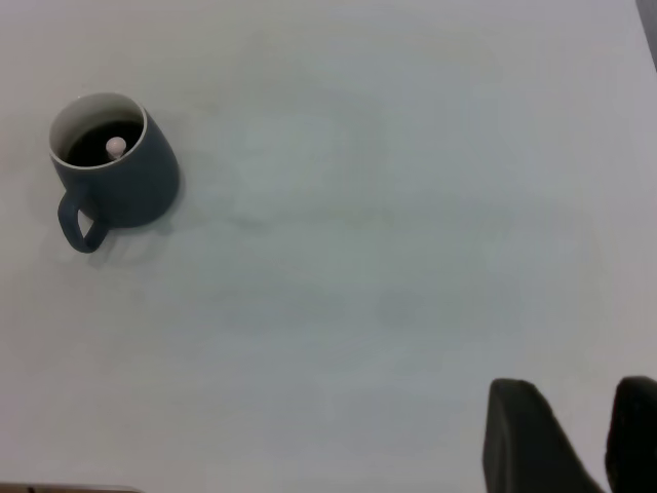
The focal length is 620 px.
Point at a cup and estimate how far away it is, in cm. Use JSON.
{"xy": [126, 192], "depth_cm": 51.8}
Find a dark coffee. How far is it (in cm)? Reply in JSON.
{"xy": [87, 153], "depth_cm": 52.8}
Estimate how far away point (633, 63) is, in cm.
64.9
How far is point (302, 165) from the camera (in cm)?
58.9
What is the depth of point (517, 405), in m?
0.110
